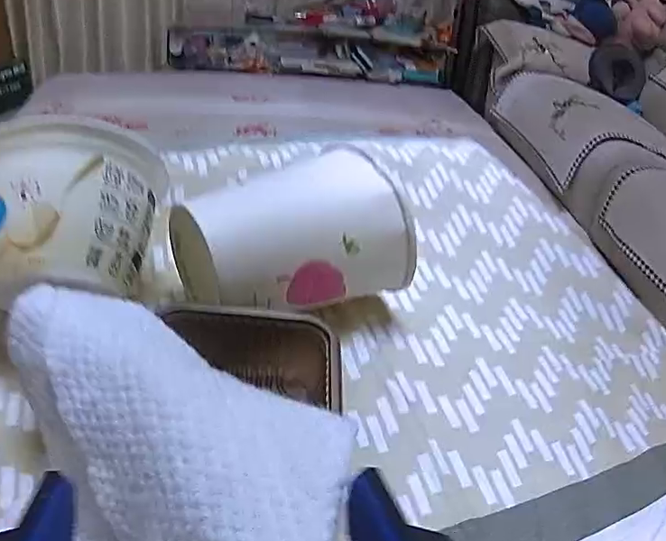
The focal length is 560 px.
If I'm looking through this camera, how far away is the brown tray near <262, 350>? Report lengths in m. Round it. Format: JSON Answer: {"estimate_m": 0.20}
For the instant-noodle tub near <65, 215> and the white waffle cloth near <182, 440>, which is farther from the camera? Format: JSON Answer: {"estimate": "instant-noodle tub"}
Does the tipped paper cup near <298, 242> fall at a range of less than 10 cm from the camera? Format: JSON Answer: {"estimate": false}
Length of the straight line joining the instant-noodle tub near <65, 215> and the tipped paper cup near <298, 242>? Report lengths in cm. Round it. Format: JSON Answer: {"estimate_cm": 8}
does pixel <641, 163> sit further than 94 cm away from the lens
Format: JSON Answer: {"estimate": true}
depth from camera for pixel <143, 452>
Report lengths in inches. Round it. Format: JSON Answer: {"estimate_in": 5}
